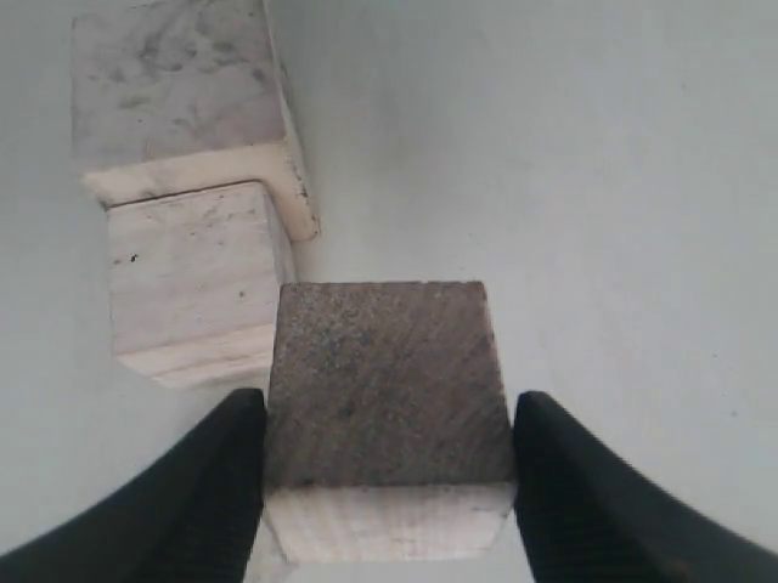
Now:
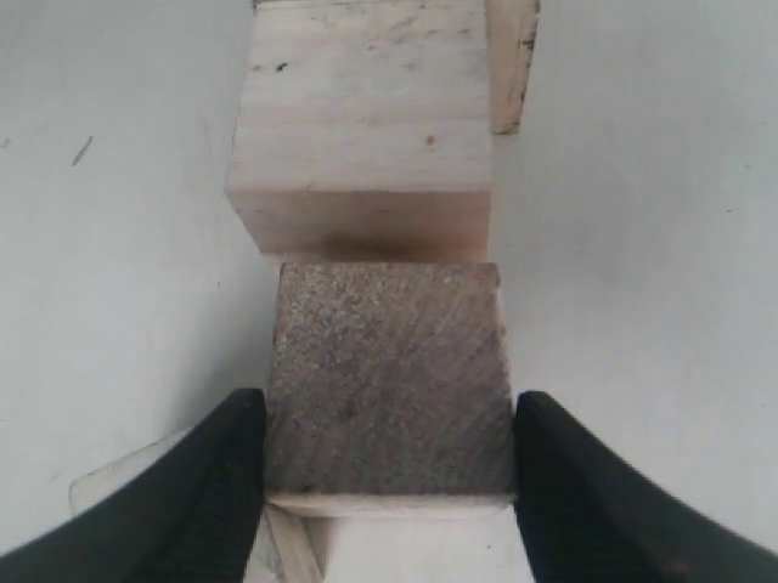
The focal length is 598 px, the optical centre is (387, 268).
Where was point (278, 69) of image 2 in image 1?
[132, 260]
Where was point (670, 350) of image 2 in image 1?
hidden
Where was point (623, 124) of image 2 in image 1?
[392, 215]
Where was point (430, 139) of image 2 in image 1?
[242, 293]
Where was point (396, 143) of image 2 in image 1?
[221, 300]
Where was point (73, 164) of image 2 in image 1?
out of view
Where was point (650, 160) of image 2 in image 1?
[413, 239]
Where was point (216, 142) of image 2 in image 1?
[98, 283]
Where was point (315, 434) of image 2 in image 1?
moved
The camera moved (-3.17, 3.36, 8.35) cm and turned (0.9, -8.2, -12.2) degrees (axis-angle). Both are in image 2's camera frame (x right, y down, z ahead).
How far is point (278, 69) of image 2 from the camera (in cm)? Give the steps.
In image 1: (132, 260)
Lens distortion: small
Without the rotation = (132, 260) rotated by (-0.9, 8.2, 12.2) degrees = (233, 227)
Parallax in y = 227 - 69 = 158 px
Pixels from centre = 227 - 268 = -41 px
Depth = (focal length * move down - pixels from centre * move ahead) / parallax = (598 * 3.36 - (-41) * 8.35) / 158 = (2009.28 - (-342.35)) / 158 = 2351.63 / 158 = 14.9 cm
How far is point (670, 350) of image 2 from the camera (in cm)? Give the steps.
In image 1: hidden, so can't triangulate
Depth ≈ 17.3 cm
